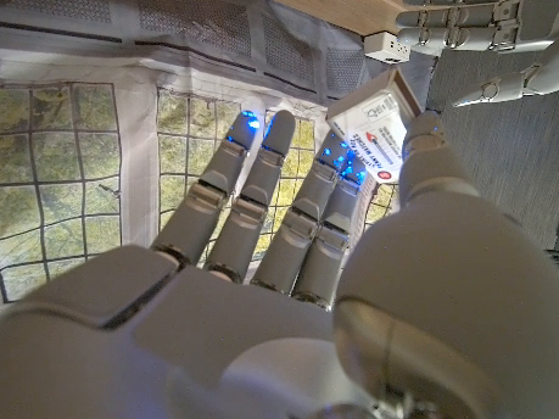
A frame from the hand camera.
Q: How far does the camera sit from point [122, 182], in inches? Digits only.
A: 18.7
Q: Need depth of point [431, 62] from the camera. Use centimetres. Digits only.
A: 92.3
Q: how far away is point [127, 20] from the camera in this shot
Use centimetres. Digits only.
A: 44.9
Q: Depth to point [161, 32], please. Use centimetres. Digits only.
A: 47.3
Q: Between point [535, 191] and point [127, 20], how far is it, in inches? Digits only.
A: 78.6
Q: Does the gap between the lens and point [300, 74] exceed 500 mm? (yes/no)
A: Yes
